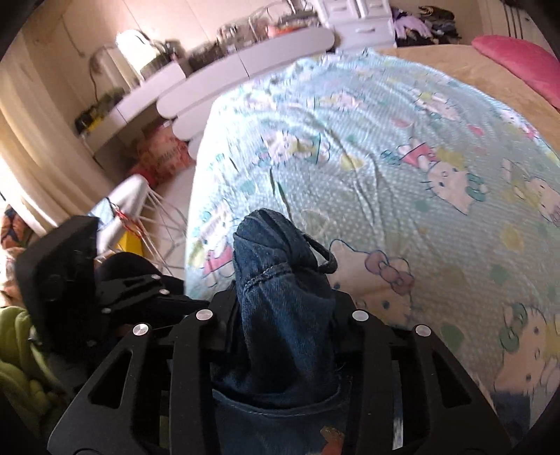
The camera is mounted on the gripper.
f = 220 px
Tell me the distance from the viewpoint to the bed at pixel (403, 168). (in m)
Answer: 0.214 metres
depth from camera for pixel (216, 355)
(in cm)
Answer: 6.4 centimetres
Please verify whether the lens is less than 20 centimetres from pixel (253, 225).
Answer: yes
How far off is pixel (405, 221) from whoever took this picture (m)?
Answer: 0.180 metres
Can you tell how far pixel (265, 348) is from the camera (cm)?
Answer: 7.4 centimetres
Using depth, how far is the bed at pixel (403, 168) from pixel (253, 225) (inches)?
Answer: 7.7 inches
